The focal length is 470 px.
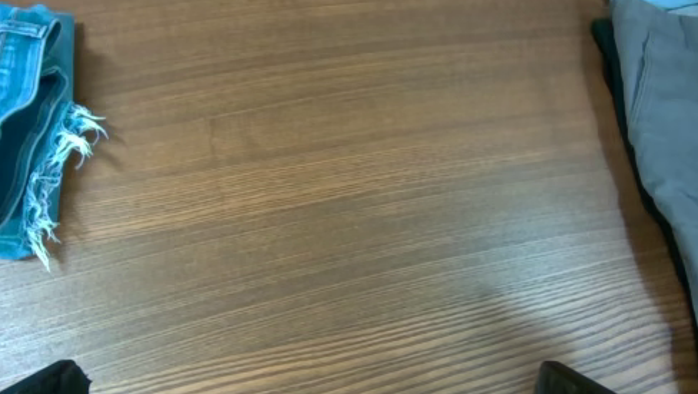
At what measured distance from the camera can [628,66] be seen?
54.3 cm

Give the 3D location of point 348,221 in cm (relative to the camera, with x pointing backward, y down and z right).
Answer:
(-44.0, 2.3, -0.2)

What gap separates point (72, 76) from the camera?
16.05 inches

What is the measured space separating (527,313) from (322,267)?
203mm

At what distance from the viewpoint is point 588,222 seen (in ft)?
1.651

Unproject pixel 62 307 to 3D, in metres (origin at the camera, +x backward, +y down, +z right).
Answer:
(-0.357, 0.090, -0.235)

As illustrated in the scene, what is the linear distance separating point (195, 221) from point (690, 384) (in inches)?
19.81

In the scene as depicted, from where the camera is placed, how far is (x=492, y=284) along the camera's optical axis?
454mm

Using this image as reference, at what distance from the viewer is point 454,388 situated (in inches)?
16.24

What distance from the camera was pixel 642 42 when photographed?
55.6cm

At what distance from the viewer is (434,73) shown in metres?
0.520

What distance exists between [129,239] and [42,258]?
0.222 ft

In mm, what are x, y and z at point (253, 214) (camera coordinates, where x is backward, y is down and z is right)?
(-421, 16, -88)

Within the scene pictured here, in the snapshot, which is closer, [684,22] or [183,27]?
[183,27]

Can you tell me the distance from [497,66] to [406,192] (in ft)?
0.643

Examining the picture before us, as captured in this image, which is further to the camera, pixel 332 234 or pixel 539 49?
pixel 539 49

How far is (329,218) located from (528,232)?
205 millimetres

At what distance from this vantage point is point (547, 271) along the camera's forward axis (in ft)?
1.552

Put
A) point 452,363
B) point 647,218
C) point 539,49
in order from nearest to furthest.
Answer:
point 452,363, point 647,218, point 539,49

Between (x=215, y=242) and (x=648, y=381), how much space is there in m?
0.435

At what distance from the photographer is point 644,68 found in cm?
54.6

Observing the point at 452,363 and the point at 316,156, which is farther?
the point at 316,156

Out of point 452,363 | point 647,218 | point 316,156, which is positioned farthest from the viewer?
point 647,218
